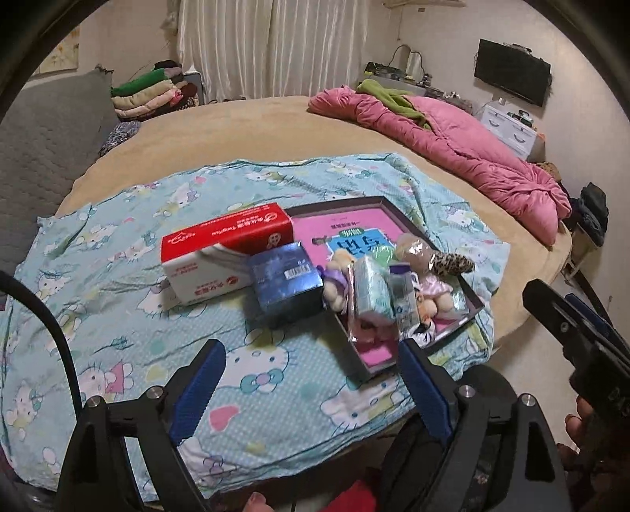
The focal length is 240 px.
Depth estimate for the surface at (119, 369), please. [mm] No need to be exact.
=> 225 mm
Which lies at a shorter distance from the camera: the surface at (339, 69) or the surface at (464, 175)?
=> The surface at (464, 175)
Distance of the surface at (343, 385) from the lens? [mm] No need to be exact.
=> 255 mm
